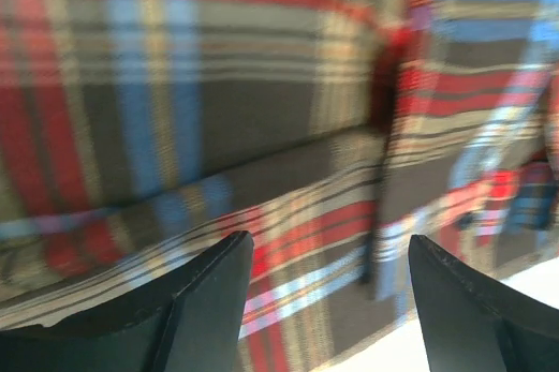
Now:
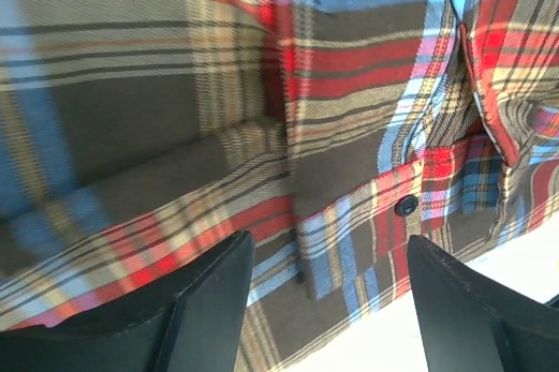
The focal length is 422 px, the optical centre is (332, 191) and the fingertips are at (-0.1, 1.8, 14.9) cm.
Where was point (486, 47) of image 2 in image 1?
out of view
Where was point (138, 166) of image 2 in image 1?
[257, 161]
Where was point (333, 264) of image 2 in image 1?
[398, 269]
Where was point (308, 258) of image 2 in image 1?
[378, 262]
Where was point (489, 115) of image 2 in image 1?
[557, 145]
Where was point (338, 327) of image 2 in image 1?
[385, 330]
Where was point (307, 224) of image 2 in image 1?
[384, 229]
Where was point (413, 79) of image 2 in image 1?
[505, 107]
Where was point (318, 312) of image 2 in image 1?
[370, 314]
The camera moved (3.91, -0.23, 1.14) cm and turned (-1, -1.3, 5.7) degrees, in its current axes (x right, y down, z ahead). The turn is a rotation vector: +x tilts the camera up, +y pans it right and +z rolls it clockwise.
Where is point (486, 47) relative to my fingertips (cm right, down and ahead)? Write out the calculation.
In image 1: out of view, so can't triangulate
Depth: about 16.0 cm
Right of the camera = (x - centre x) * depth / focal length = (486 - 332) * 16.0 / 422 = 5.8 cm
Down from the camera = (y - centre y) * depth / focal length = (47 - 191) * 16.0 / 422 = -5.5 cm
Offset = (right, down, depth) - fingertips = (5.8, -5.5, 16.0) - (-0.1, 1.8, 14.9) = (5.9, -7.3, 1.1) cm
Would closing now pinch that exact spot? no
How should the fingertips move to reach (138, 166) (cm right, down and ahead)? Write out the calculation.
In image 1: (257, 161)
Lens distortion: small
Corrected for the turn = (257, 161) rotated by (1, 1.3, -5.7) degrees = (264, 161)
Parallax in x = 264 - 138 = 126 px
Pixels from centre = 264 - 332 = -68 px
Depth = (focal length * move right - pixels from centre * move ahead) / parallax = (422 * 3.91 - (-68) * 1.14) / 126 = (1650.02 - (-77.52)) / 126 = 1727.54 / 126 = 13.7 cm
Right of the camera = (x - centre x) * depth / focal length = (138 - 332) * 13.7 / 422 = -6.3 cm
Down from the camera = (y - centre y) * depth / focal length = (166 - 191) * 13.7 / 422 = -0.8 cm
Offset = (right, down, depth) - fingertips = (-6.3, -0.8, 13.7) - (-0.1, 1.8, 14.9) = (-6.2, -2.6, -1.2) cm
Would closing now pinch that exact spot? no
